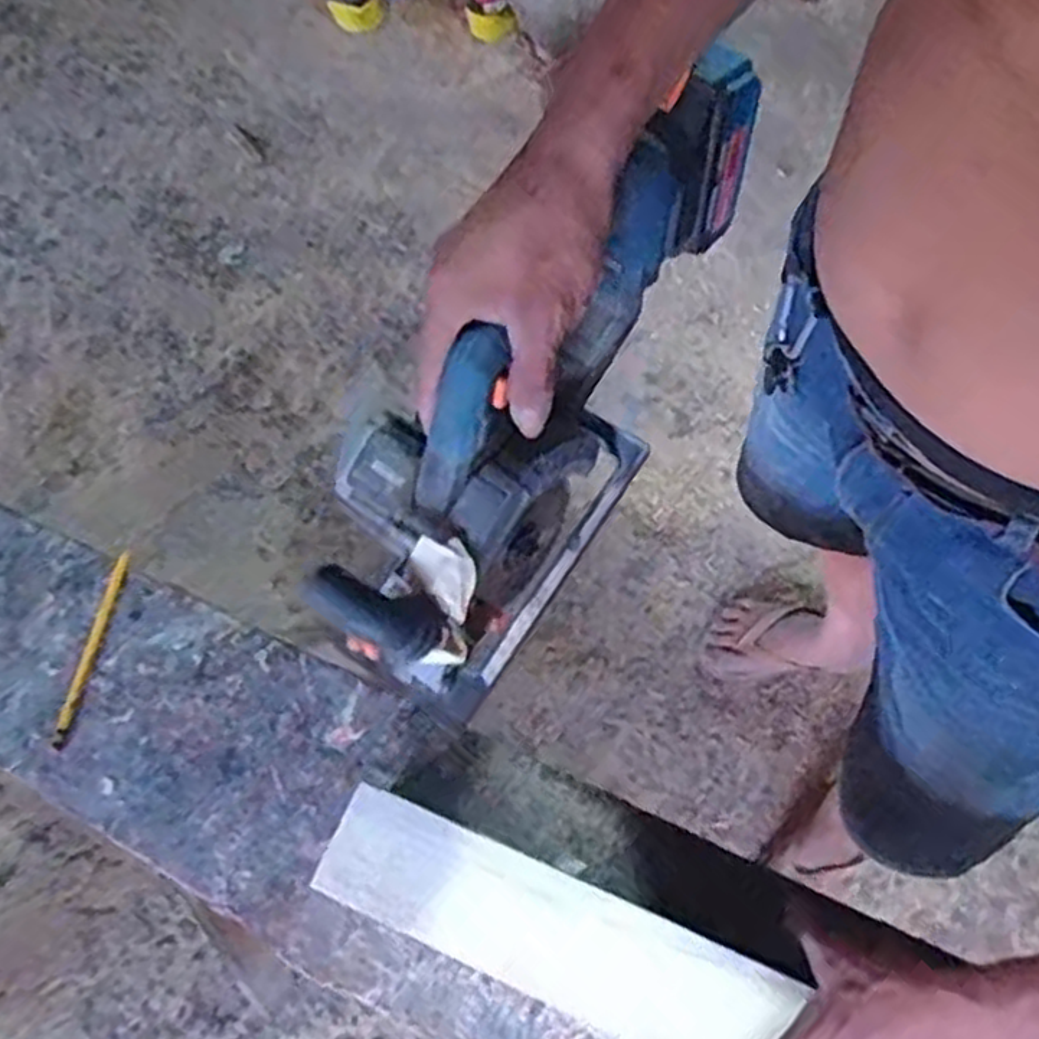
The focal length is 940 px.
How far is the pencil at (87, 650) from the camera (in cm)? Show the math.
Opposite edges: (127, 551), (55, 749)
True span across the line of sight ~ 16.9 cm
Apparent span = sqrt((127 - 55)**2 + (749 - 551)**2) = 211 px
Depth = focal length * true span / apparent span = 940 * 16.9 / 211 = 75.3 cm
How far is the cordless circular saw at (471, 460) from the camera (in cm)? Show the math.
Opposite edges: (745, 54), (346, 641)
True span across the line of sight ~ 43.4 cm
Apparent span = sqrt((745 - 346)**2 + (641 - 54)**2) = 710 px
Depth = focal length * true span / apparent span = 940 * 43.4 / 710 = 57.5 cm
